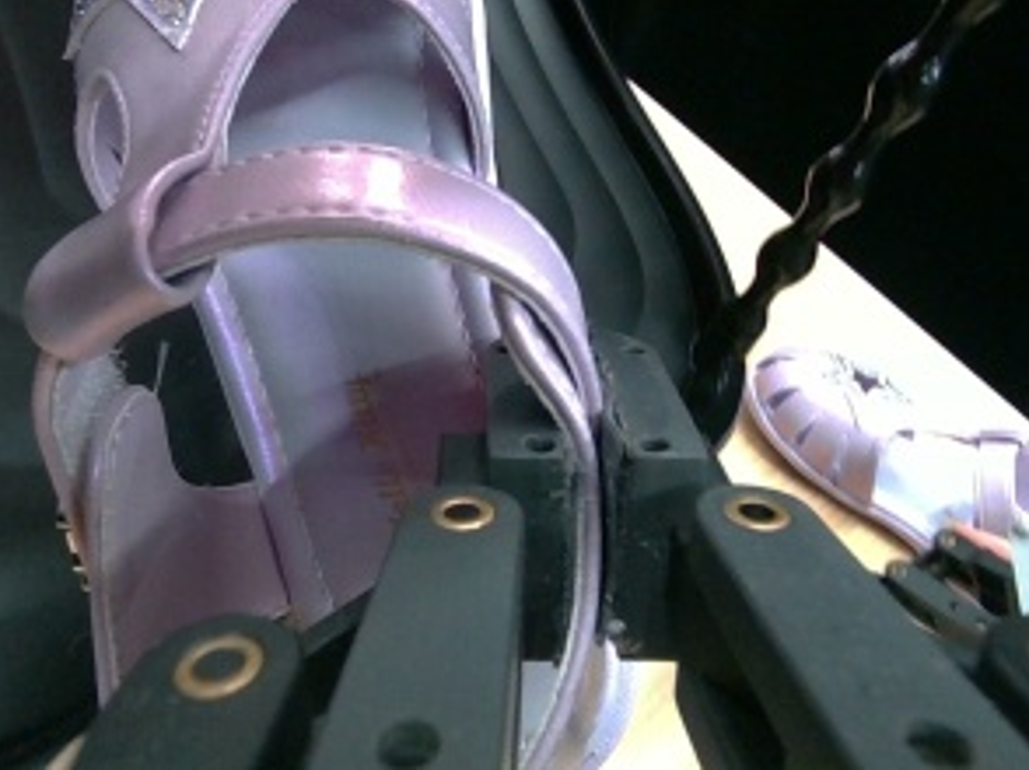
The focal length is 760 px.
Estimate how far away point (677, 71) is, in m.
1.61
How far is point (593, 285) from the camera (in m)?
0.24
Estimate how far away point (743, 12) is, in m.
1.46
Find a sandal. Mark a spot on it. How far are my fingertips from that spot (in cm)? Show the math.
Where the fingertips would meet: pixel (551, 400), depth ≈ 11.4 cm
Sandal: pixel (925, 481), depth ≈ 34.8 cm
Ahead = object depth - fingertip depth = 34.8 - 11.4 = 23.4 cm
Right of the fingertips ≈ 19.3 cm
Down from the fingertips ≈ 5.3 cm
Straight-line distance = sqrt(ahead^2 + right^2 + down^2) = sqrt(23.4^2 + 19.3^2 + 5.3^2) = 30.8 cm
